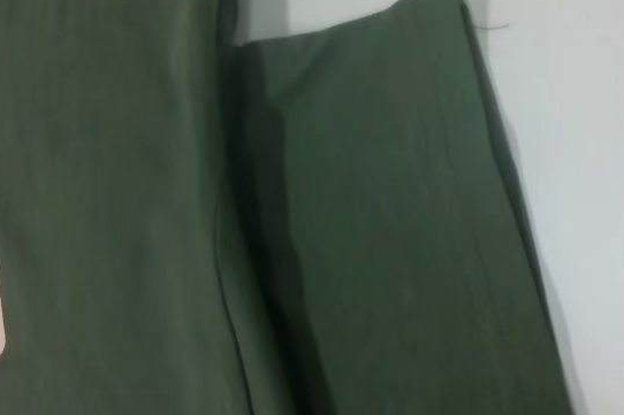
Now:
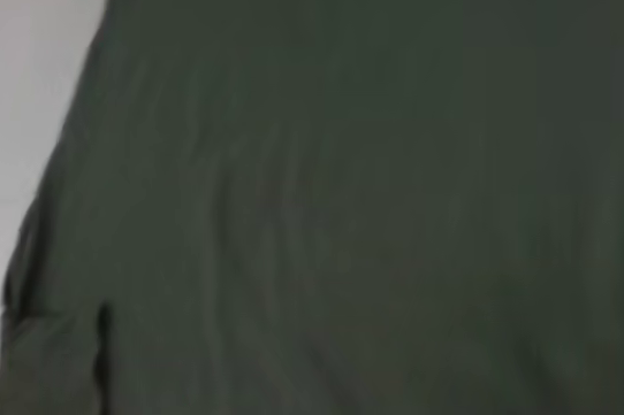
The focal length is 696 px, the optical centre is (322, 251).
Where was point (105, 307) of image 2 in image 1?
out of view
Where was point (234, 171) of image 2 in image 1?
out of view
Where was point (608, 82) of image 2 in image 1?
out of view
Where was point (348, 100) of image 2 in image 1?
out of view
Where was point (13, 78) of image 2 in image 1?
out of view
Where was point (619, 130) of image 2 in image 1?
out of view
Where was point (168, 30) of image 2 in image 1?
out of view
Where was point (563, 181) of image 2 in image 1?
out of view
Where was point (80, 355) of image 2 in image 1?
out of view
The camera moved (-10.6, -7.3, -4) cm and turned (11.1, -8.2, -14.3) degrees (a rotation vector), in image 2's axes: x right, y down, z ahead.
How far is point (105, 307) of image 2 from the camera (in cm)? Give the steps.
In image 1: out of view, so can't triangulate
Depth ~ 50.3 cm
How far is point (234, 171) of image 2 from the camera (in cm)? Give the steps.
In image 1: out of view, so can't triangulate
Depth ~ 49.0 cm
